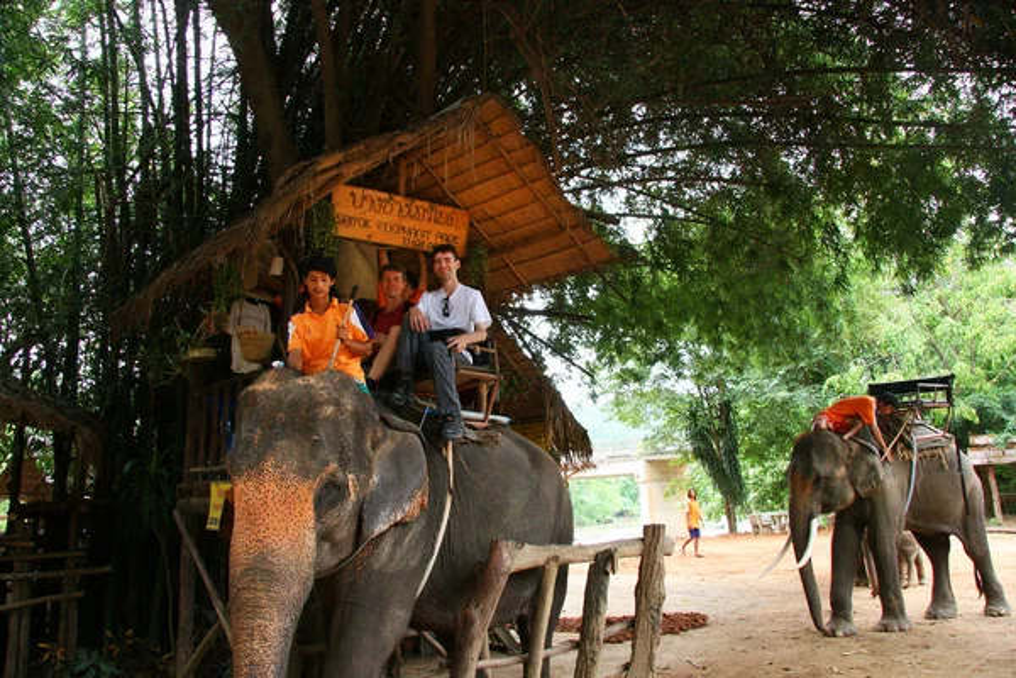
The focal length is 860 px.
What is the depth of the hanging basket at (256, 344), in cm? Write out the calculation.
Edges: (237, 340), (275, 340)
Actual size ≈ 25.1 cm
Size in the image = 275 − 237 = 38 px
Depth = focal length × actual size / size in the image = 860 × 25.1 / 38 = 568.1 cm
